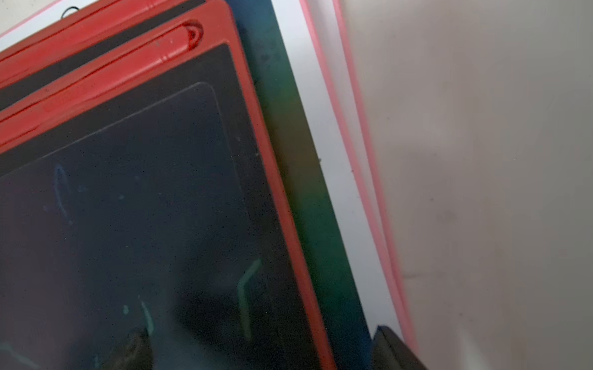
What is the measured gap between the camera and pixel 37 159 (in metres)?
0.123

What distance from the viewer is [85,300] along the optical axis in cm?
11.8

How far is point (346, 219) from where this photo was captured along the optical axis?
112 millimetres

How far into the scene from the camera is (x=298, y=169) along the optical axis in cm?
11.2

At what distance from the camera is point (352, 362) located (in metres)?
0.108

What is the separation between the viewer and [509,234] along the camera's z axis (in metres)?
0.115

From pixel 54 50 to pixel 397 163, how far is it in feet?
0.462

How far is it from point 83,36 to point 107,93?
2.8 cm

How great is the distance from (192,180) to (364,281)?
0.064m

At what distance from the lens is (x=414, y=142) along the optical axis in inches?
4.76

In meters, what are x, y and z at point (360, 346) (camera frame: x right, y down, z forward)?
(0.019, 0.046, 0.109)

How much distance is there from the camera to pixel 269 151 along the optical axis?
0.108m

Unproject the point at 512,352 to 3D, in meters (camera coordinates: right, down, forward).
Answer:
(0.065, 0.048, 0.114)

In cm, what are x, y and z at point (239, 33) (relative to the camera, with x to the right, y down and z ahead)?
(-2.1, -5.0, 11.4)

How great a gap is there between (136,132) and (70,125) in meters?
0.029

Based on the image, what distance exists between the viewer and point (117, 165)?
116mm

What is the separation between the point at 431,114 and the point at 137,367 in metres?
0.114

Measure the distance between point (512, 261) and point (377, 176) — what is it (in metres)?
0.047
